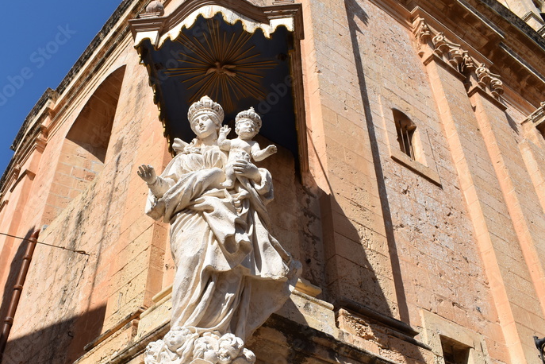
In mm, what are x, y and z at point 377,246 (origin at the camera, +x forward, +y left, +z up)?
(7027, -1129, -701)

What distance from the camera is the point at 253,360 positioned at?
4188mm

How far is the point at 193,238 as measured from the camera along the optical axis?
4.50 meters

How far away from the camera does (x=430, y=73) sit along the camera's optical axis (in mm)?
11734

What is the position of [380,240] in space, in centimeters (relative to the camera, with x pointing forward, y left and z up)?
(714, -118, -64)

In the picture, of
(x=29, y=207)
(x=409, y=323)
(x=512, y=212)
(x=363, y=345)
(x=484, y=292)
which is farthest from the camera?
(x=29, y=207)

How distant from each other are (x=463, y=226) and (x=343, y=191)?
2843mm

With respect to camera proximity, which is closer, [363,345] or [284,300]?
[284,300]

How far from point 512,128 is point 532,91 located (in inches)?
94.1

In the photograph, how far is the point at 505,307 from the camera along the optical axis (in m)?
8.47

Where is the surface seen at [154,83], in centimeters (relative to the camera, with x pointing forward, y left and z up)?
(655, 120, 100)

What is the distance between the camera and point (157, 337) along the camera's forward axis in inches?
189

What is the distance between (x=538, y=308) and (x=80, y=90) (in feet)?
35.5

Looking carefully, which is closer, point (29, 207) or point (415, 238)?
point (415, 238)

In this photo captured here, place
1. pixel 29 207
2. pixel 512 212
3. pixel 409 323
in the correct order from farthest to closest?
pixel 29 207 > pixel 512 212 > pixel 409 323

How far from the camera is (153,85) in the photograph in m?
6.54

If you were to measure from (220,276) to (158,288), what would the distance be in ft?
6.47

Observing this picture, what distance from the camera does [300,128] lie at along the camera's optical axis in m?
6.83

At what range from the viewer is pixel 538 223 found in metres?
10.8

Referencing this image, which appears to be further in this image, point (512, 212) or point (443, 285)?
point (512, 212)

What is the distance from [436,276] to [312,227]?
2084 mm

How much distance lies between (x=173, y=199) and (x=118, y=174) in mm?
5025

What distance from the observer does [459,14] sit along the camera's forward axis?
44.9 ft
